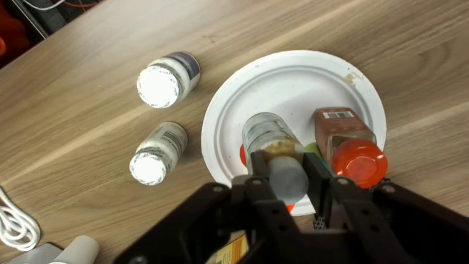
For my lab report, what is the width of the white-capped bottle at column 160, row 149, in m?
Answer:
Approximately 0.044 m
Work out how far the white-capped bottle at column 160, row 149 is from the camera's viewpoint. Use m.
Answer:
Approximately 0.288 m
